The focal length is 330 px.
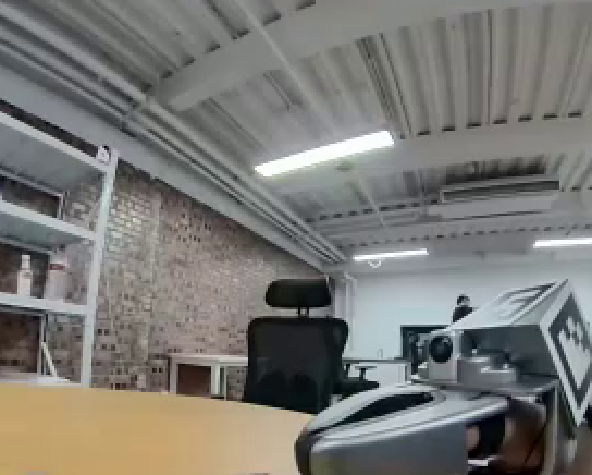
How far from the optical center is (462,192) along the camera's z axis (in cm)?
400.5

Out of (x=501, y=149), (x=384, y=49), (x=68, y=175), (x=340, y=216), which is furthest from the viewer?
(x=340, y=216)

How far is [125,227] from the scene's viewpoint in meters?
2.538

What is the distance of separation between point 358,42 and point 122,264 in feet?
7.910

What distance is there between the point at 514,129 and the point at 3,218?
3.832m

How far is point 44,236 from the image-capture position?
1525mm

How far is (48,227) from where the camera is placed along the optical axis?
137.9cm

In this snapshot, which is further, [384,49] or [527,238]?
[527,238]

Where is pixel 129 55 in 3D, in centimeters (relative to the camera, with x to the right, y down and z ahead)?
(-118.2, -140.5, 220.0)

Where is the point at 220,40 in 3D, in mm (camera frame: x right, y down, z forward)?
(-482, -1374, 2145)

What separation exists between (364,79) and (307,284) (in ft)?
6.143

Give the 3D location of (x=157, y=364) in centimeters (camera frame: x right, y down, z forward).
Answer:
(-123.3, 110.7, 259.9)

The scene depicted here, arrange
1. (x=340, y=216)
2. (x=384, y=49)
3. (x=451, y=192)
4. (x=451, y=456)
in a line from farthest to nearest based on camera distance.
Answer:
(x=340, y=216) > (x=451, y=192) > (x=384, y=49) > (x=451, y=456)

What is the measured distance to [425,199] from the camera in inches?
176.87

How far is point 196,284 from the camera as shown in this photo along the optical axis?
3.204 meters

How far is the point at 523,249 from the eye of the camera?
4775 mm

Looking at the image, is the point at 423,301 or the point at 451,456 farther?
the point at 423,301

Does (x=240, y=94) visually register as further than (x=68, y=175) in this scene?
Yes

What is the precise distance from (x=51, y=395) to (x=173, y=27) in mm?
2362

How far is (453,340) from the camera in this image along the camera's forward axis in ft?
0.566

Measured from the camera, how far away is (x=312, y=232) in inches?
185.96

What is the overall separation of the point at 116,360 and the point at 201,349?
40.33 inches

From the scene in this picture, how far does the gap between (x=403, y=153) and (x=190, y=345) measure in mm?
2805
